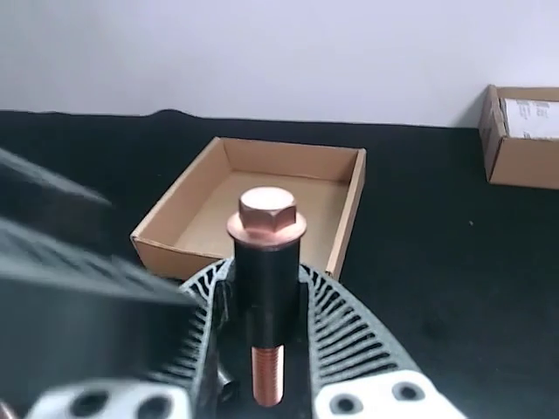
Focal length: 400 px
1. Tell me the distance between the point at x=141, y=218 and the copper bolt at x=265, y=213. Roughly is fine.
31 cm
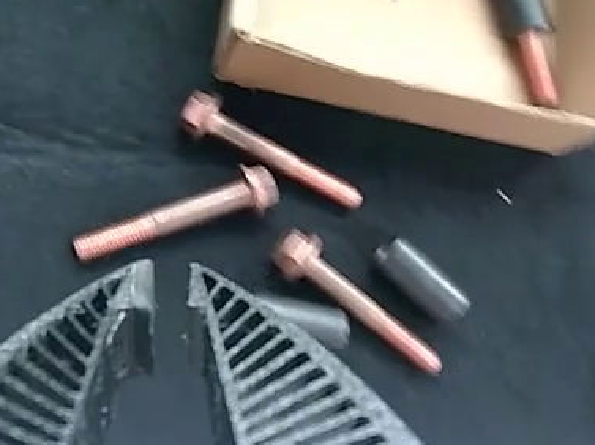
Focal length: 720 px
2. Tell me the distance between the box at x=398, y=103 and the point at x=338, y=322. Roughly is fine.
8 cm
